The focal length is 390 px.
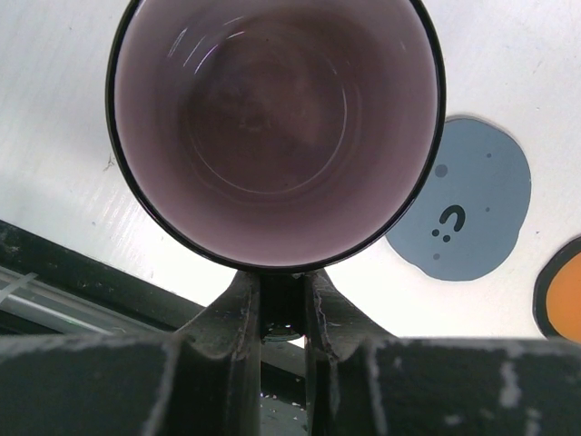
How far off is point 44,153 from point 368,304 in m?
0.18

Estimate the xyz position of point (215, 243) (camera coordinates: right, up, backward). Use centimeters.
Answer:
(-2.1, -0.7, -10.9)

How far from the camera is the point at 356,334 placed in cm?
7.7

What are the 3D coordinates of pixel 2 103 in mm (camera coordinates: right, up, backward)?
(-129, 51, -173)

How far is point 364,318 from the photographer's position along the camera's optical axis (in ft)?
0.29

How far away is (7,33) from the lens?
0.544 feet

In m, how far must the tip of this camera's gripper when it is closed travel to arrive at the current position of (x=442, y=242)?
0.11

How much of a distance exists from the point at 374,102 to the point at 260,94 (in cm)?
4.2

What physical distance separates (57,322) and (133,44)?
0.530 feet

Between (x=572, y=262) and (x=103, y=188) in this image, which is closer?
(x=103, y=188)

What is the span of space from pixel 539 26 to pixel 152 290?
0.774 ft

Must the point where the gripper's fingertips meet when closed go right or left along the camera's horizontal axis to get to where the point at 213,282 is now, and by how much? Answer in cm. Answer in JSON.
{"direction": "left", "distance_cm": 3.9}

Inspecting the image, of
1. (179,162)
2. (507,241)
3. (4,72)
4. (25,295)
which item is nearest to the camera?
(179,162)

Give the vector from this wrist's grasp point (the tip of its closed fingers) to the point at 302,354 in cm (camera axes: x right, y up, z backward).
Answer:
(0.9, -6.3, -8.1)

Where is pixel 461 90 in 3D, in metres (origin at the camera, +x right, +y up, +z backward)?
(0.085, 0.063, -0.193)

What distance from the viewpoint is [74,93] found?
0.17 metres

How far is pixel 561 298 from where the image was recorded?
0.764 ft

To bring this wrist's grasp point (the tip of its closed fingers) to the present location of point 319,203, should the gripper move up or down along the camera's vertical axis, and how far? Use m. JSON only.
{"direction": "up", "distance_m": 0.023}

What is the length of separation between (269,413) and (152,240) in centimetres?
12.3

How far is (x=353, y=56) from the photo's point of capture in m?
0.13

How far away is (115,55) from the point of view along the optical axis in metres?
0.09

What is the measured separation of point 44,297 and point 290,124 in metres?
0.16

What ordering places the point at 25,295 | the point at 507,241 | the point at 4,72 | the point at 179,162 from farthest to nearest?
the point at 507,241 → the point at 25,295 → the point at 4,72 → the point at 179,162

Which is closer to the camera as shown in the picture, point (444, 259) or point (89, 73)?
point (89, 73)

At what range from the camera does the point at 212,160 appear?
14.4 centimetres

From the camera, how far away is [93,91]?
0.575ft

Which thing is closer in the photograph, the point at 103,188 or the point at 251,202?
the point at 251,202
